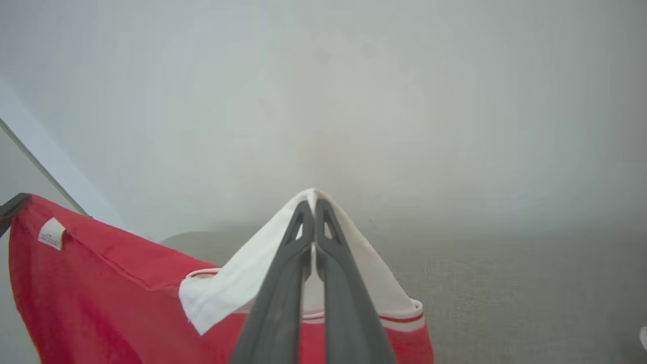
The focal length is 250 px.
Please report the distance between the lens and point (170, 18). (Unit: inches) Leave out the unit. 18.3
Let me know the depth of point (255, 215). (Unit: inches) Leave out the unit. 27.0
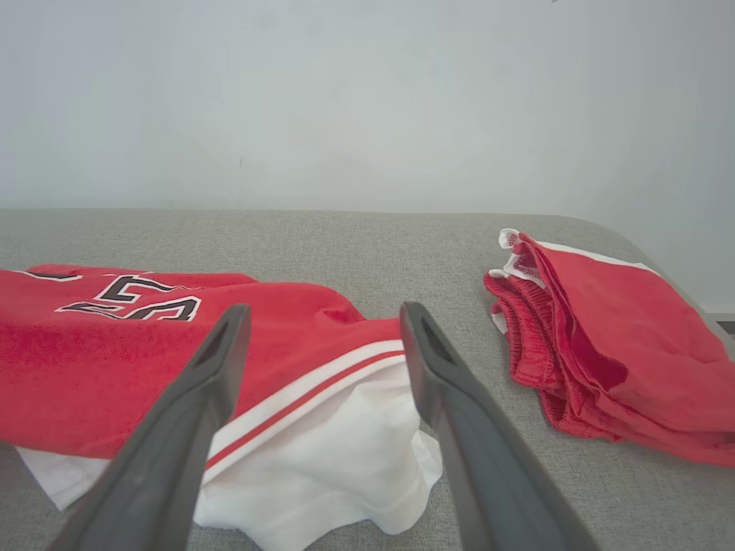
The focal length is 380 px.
Please report the distance between the lens and point (370, 532). (Unit: inches) Leave out the unit. 6.6
Let me know the depth of point (703, 517). (Unit: inches) Leave out the unit. 7.5
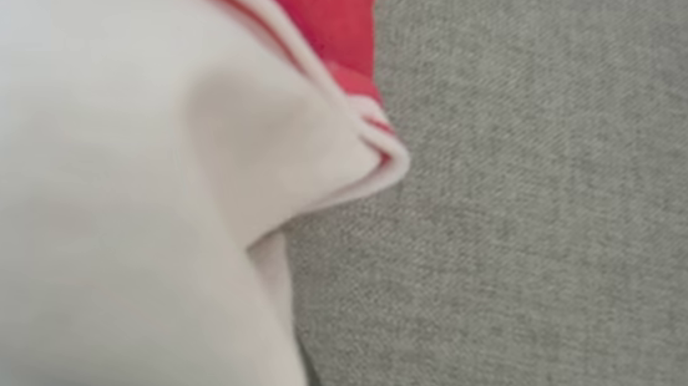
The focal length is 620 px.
Please report the distance between the lens and point (450, 300). (Unit: inches) Leave out the unit. 4.5
Let me know the depth of point (632, 18). (Unit: inches) Leave out the unit. 5.9
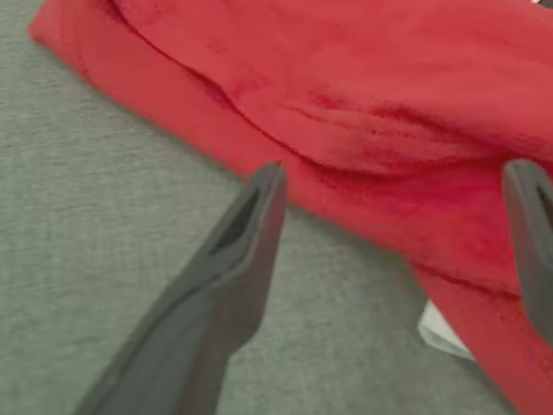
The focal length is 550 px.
Please report the distance between the lens and point (443, 127). (Unit: inches) Leave out the unit. 5.6
Let me know the depth of point (1, 393). (Unit: inches) Leave out the unit. 5.5
